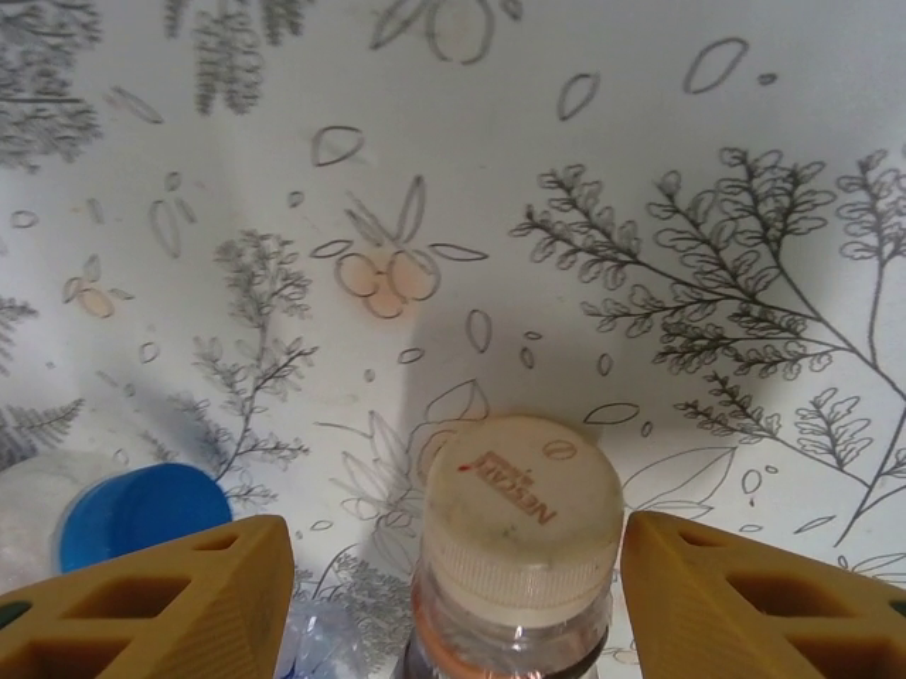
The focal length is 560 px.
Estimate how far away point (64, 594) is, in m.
0.066
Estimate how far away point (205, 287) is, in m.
0.103
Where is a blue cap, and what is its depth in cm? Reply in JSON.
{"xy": [136, 509], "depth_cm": 11.4}
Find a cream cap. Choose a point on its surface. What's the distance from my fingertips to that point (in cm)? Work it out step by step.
Where the fingertips would meet: at (457, 541), depth ≈ 9.4 cm
Cream cap: at (524, 498), depth ≈ 8.4 cm
Ahead = object depth - fingertip depth = 8.4 - 9.4 = -1.0 cm
Right of the fingertips ≈ 1.0 cm
Down from the fingertips ≈ -1.0 cm
Total distance = √(ahead² + right² + down²) = √((-1.0)² + 1.0² + (-1.0)²) = 1.7 cm
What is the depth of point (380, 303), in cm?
9.5
